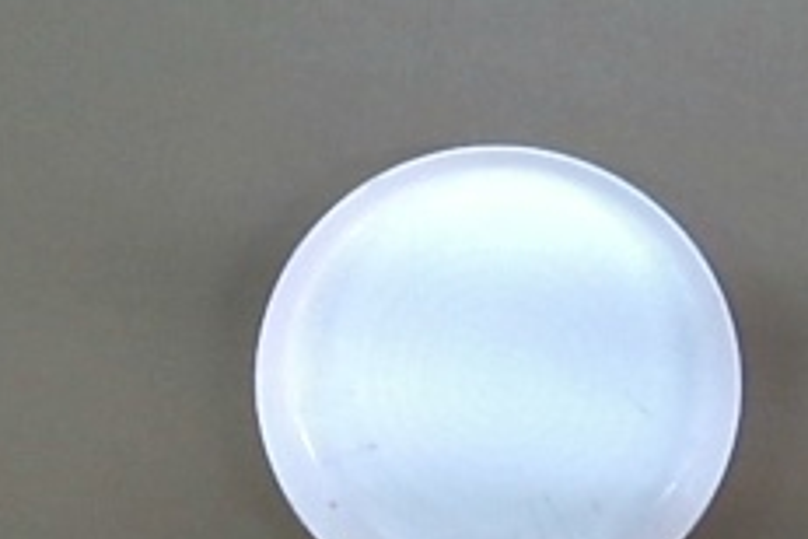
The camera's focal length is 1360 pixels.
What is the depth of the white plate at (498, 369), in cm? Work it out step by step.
Physical span ≈ 18.6 cm
Edges: (257, 383), (739, 383)
Apparent span = 739 - 257 = 482 px
Distance = focal length · physical span / apparent span = 1360 · 18.6 / 482 = 52.5 cm
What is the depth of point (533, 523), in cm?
54.0
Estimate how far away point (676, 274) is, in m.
0.52
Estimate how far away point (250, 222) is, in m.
0.53
